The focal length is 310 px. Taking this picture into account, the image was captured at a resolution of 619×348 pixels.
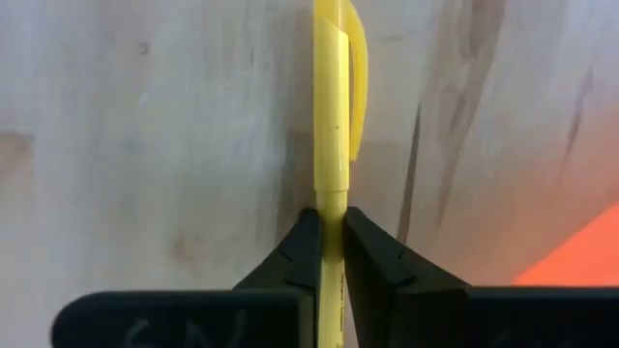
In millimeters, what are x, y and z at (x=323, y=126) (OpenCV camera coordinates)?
(4, -14, 94)

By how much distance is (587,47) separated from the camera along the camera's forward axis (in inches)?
4.03

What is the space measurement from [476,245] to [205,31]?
11.6 cm

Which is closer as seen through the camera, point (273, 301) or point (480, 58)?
point (273, 301)

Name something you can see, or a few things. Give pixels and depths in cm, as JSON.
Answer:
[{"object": "yellow pen", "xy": [332, 115], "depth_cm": 9.3}]

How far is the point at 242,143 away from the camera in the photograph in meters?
0.104

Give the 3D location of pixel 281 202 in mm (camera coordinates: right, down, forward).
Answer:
(-9, 10, 107)

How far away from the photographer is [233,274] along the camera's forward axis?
109 mm

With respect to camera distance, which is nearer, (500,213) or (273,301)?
(273,301)

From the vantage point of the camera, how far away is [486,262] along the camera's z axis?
110mm

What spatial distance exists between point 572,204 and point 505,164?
1.10 inches

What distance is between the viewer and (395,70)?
102 mm

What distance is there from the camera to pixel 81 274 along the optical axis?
109 mm

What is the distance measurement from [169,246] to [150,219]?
11 mm

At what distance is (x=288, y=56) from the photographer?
10.1 cm

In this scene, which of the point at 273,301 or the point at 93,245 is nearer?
the point at 273,301

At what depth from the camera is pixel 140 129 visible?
10.3cm
